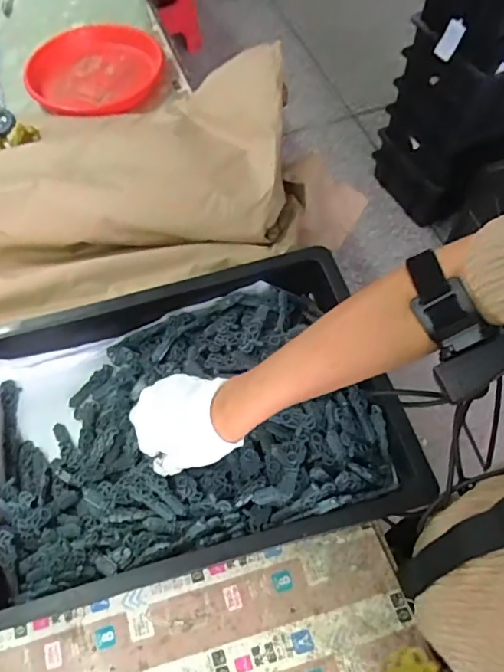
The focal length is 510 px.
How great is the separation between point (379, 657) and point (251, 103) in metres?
0.653

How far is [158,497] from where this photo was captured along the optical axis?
48.5 centimetres

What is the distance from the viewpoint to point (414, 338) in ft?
1.280

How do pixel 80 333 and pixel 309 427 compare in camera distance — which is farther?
pixel 80 333

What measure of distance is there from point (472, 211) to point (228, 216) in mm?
953

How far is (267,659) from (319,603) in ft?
0.245

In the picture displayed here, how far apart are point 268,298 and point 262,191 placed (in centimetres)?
12.7

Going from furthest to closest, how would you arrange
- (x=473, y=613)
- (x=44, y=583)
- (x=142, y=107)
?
1. (x=142, y=107)
2. (x=44, y=583)
3. (x=473, y=613)

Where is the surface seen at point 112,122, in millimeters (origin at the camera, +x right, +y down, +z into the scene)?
(-211, -306, 782)

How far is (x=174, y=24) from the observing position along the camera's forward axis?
172.4 cm

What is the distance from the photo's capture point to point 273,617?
19.34 inches

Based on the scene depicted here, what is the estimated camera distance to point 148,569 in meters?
0.432

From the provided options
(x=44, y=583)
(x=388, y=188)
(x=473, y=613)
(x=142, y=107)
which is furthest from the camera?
(x=388, y=188)

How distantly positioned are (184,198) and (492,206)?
101.2 centimetres

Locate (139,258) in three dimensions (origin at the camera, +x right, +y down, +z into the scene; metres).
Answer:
(-0.145, -0.090, 0.642)

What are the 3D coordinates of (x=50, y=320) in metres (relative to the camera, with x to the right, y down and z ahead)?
(-0.231, -0.013, 0.569)

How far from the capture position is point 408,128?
1395mm

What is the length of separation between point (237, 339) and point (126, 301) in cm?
13.8

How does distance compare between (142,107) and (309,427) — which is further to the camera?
(142,107)

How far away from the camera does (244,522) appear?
470mm

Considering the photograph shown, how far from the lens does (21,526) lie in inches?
18.60

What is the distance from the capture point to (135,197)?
2.051 feet

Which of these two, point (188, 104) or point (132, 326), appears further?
point (188, 104)
